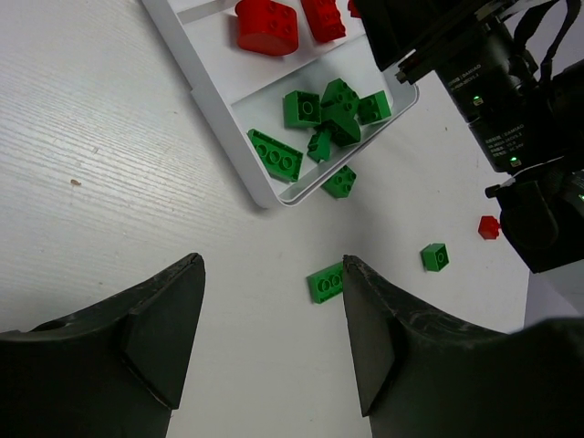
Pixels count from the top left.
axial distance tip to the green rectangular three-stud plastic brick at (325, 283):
124 mm
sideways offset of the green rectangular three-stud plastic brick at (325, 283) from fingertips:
right 50 mm
